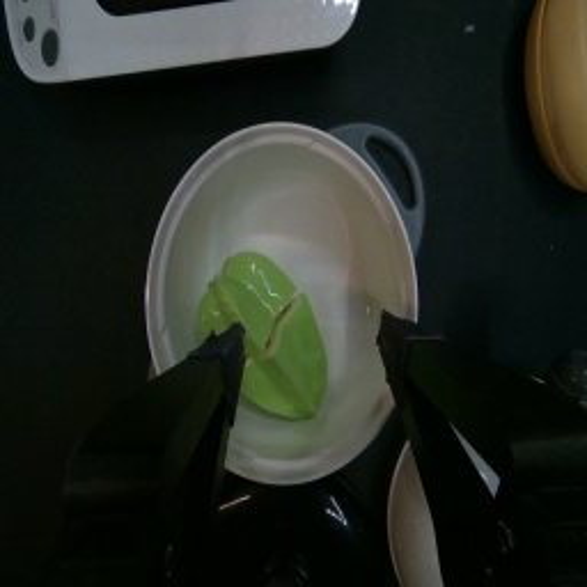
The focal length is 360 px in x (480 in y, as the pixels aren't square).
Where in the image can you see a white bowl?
(198, 253)

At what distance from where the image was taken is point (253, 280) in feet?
0.620

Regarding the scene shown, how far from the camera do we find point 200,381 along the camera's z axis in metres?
0.098

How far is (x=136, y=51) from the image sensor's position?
19.3cm

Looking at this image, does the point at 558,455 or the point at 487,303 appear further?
the point at 487,303

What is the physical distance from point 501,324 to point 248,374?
6.07 inches

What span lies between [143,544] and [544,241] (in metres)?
0.242

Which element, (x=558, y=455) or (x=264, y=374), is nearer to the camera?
(x=558, y=455)

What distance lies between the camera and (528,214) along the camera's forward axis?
0.217m

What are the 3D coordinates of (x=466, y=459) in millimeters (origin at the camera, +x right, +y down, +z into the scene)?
(53, 38, 109)

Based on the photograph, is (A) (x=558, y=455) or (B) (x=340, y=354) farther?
(B) (x=340, y=354)

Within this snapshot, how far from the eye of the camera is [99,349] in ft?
0.739

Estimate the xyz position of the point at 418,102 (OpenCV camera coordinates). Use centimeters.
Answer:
(7.5, -8.7, 21.5)

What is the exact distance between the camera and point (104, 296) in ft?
0.736

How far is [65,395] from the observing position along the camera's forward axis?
0.745 feet

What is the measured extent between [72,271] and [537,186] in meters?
0.291

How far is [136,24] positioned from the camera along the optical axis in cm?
19.2

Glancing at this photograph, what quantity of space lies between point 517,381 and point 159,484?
0.083 meters
